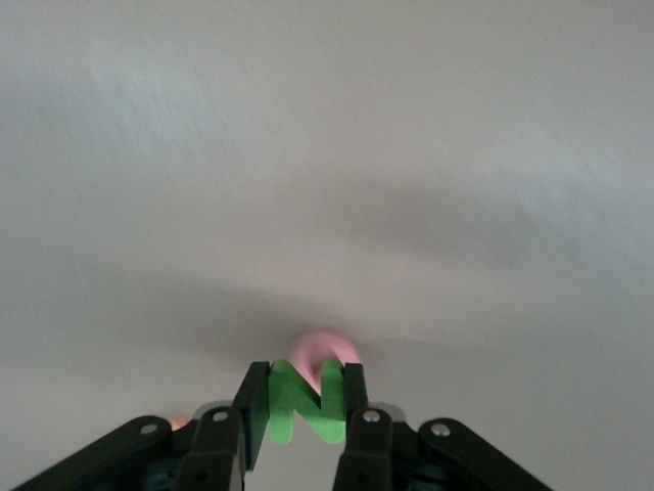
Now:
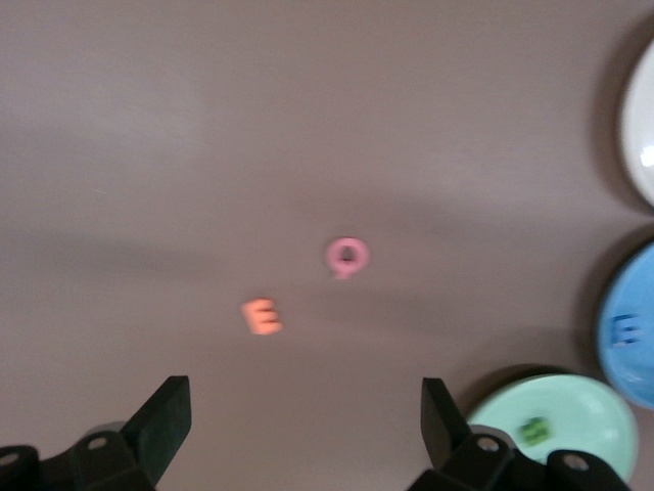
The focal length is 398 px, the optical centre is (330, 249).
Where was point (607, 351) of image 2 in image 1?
out of view
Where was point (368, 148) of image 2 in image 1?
[375, 174]
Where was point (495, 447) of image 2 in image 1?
on the gripper
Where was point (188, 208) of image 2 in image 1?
[50, 264]
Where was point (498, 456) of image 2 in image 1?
on the gripper
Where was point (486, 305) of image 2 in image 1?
[585, 469]
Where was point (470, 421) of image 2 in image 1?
on the gripper
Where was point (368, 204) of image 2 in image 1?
[370, 276]
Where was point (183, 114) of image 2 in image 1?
[34, 97]
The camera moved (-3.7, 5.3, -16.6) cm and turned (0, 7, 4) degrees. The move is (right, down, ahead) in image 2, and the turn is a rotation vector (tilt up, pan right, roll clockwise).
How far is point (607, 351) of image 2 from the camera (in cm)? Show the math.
Same point in image 1: out of view, so can't triangulate
Estimated depth ≈ 38.9 cm
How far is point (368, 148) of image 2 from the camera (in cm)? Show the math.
Same point in image 1: (375, 174)
Lens distortion: small
Without the rotation = (375, 174) rotated by (0, -7, -4) degrees = (321, 173)
Disparity in x = 321 - 368 = -47 px
Pixels from centre = 321 - 330 = -9 px
Depth = (focal length * move right - pixels from centre * move ahead) / disparity = (398 * (-3.7) - (-9) * (-16.6)) / (-47) = (-1472.6 - 149.4) / (-47) = -1622 / (-47) = 34.5 cm
